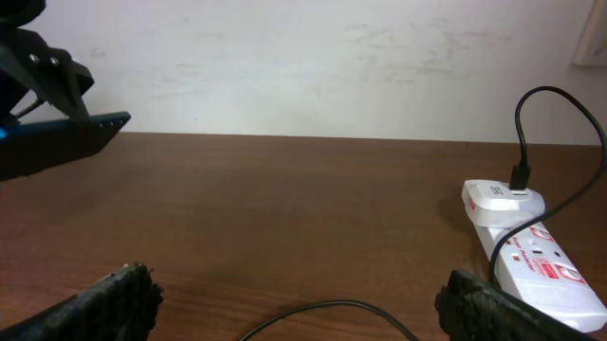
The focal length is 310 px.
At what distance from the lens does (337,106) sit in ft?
1.974

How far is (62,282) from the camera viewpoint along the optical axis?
323mm

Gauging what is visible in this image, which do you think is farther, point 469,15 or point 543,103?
point 543,103

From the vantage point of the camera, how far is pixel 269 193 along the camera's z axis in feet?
1.505

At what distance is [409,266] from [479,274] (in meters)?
0.069

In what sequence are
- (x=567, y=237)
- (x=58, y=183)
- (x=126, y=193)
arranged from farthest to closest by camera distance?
1. (x=58, y=183)
2. (x=126, y=193)
3. (x=567, y=237)

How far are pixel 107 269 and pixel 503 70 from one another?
0.650 m

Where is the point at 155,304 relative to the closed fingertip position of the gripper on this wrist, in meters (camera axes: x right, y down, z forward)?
(-0.045, 0.007, 0.000)

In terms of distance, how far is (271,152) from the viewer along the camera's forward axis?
583mm

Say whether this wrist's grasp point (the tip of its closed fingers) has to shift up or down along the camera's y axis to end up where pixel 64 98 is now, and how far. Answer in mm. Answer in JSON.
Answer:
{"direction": "up", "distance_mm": 100}

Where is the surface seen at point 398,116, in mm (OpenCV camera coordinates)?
(188, -103, 589)

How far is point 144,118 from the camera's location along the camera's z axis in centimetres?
69.6

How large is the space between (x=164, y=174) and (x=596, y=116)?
748 millimetres

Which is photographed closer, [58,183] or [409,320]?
[409,320]

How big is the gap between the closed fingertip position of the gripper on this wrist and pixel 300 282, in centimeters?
22.9

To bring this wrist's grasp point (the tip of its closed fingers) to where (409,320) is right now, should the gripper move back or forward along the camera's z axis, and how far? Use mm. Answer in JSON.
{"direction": "forward", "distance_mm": 173}

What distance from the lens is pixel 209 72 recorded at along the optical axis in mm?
616

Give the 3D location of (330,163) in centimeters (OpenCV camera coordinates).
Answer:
(5.1, -1.1, 53.3)

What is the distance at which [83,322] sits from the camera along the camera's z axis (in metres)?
0.066

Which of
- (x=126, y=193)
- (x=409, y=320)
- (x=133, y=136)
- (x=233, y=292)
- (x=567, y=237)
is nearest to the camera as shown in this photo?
(x=409, y=320)

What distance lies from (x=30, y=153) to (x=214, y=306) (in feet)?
0.700

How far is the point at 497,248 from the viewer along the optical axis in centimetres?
30.6

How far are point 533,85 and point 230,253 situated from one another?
1.838 ft

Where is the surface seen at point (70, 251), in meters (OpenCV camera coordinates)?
(-0.276, 0.098, 0.365)

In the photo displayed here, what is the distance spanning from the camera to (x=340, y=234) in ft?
1.221

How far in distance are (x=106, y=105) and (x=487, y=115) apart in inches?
31.45

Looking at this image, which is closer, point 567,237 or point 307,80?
point 567,237
